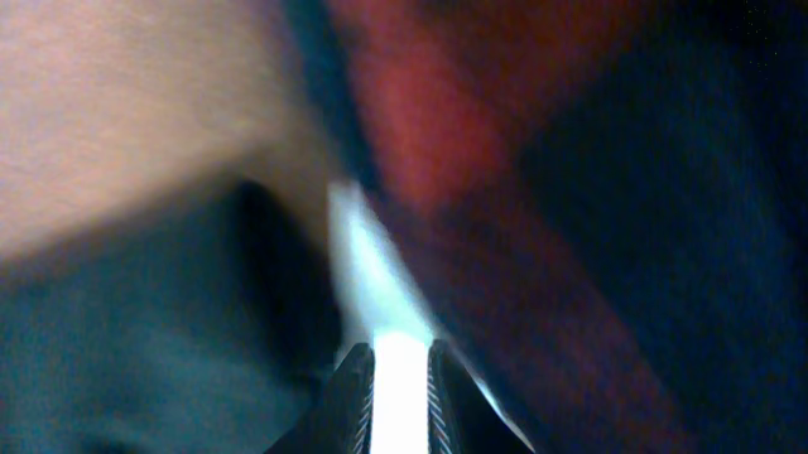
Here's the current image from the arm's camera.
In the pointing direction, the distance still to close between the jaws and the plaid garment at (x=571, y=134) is 2.2 centimeters.
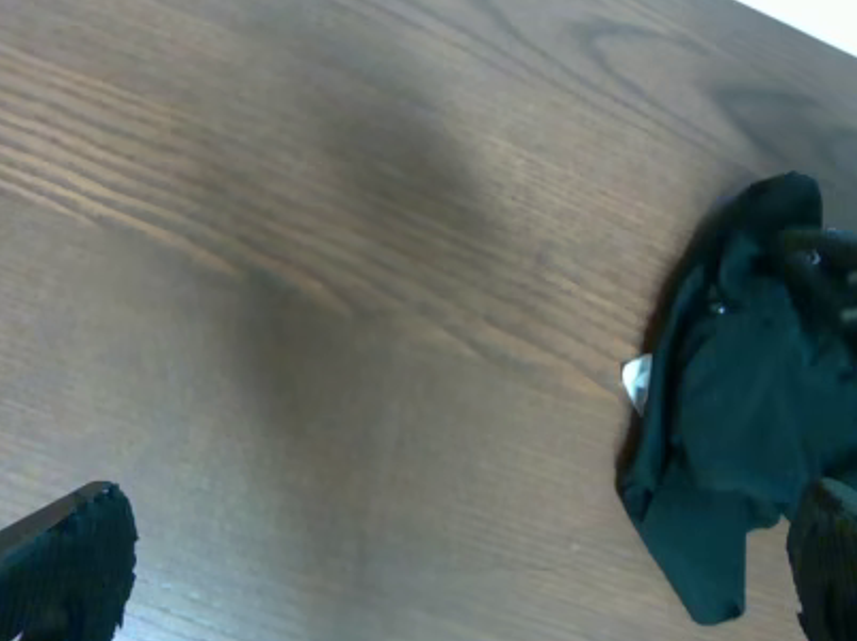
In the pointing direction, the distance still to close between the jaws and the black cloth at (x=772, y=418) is 24.4 centimeters.
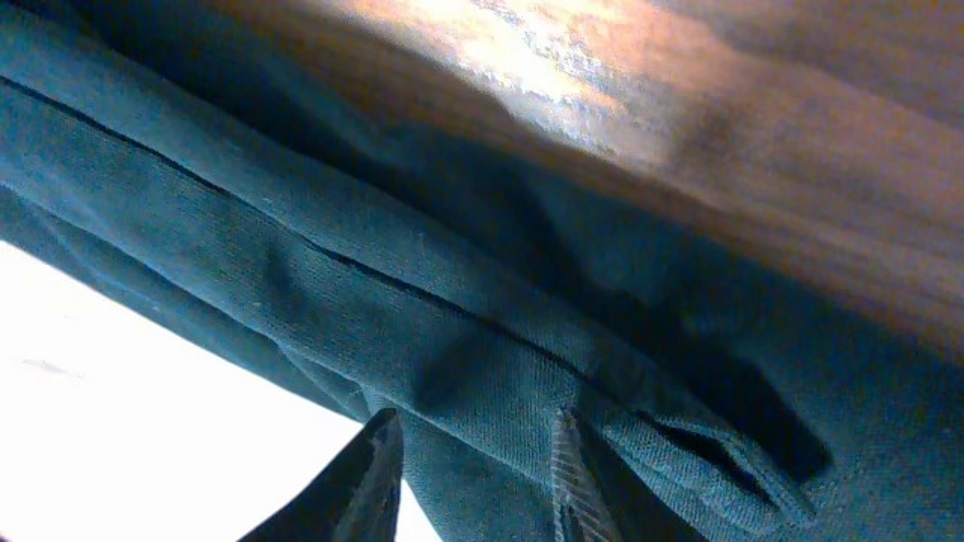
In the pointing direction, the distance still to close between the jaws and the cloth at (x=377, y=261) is 3.3 centimeters.
